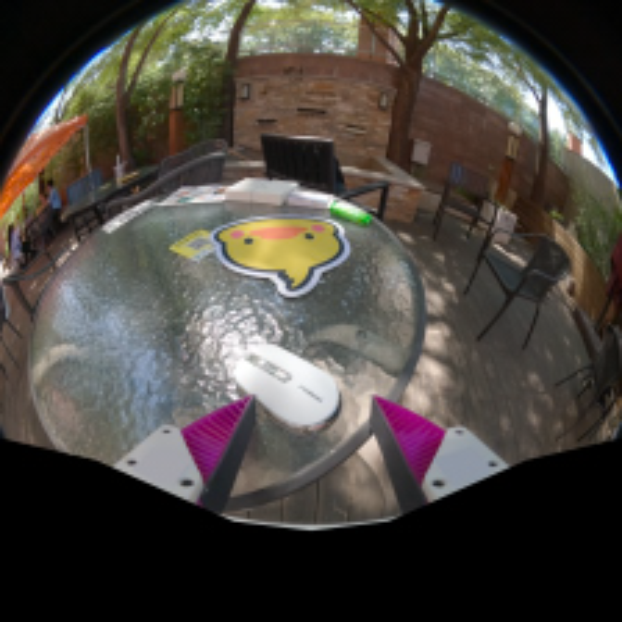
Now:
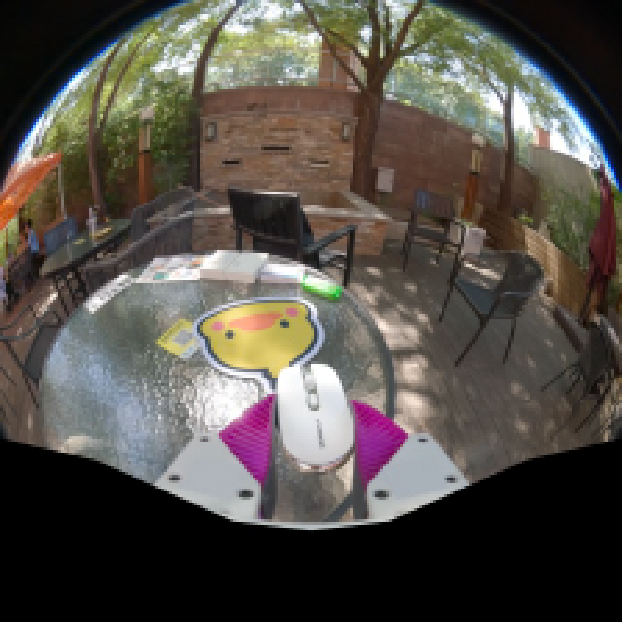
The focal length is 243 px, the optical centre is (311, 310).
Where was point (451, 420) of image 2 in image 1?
[467, 395]
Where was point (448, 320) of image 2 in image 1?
[473, 294]
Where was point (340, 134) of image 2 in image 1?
[378, 103]
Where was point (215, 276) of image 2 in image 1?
[241, 197]
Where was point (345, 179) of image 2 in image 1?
[381, 146]
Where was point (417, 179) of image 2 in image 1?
[454, 156]
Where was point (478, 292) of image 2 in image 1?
[506, 269]
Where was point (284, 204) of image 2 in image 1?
[318, 148]
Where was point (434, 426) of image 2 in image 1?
[450, 397]
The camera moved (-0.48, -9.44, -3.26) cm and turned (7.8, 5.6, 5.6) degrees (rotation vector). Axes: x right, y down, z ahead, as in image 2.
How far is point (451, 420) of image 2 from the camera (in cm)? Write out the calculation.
Match in image 1: (467, 395)
Lens distortion: too large to triangulate
Estimated depth: about 102.7 cm
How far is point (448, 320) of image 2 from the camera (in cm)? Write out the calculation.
Match in image 1: (473, 294)
Lens distortion: too large to triangulate
Estimated depth: about 173.2 cm
